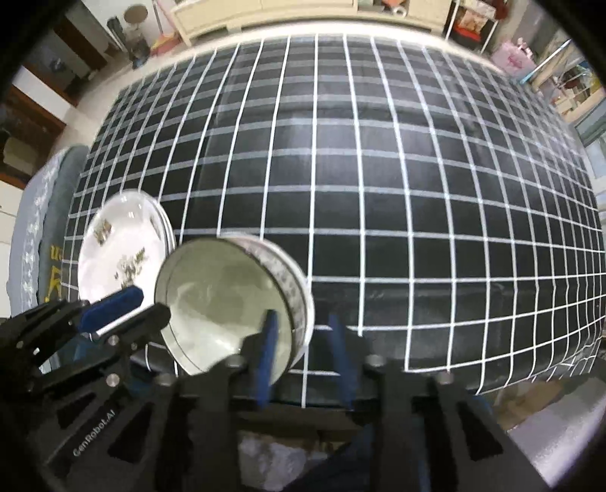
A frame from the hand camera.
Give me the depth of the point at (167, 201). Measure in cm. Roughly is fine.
24 cm
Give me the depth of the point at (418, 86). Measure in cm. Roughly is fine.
23 cm
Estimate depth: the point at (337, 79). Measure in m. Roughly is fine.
0.24 m
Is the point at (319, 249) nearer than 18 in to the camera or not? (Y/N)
Y
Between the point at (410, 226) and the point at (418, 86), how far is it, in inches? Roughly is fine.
9 in
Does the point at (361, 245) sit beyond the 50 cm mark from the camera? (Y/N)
N
